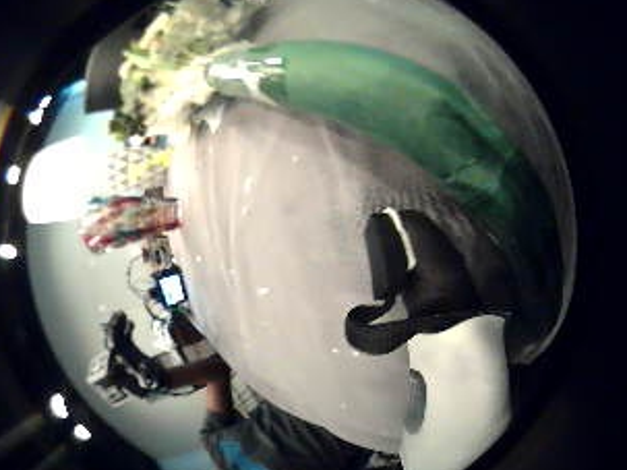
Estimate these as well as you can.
Prompt: How far does point 172,290 sit from point 181,276, in cm? Use a full sentence.
Response: As the crow flies, point 181,276 to point 172,290 is 5.1 cm.

Prompt: I'd like the distance from the camera to point 212,288. [cm] Use a full sentence.
Response: From the viewpoint of this photo, point 212,288 is 21.8 cm away.

Prompt: Seen from the camera, which is farther off, point 214,272 or point 261,301? Use a full sentence.
Response: For point 214,272 versus point 261,301, the deeper object is point 214,272.

Prompt: In this image, is point 170,284 over 20 cm away from the camera? True or false?
Response: true

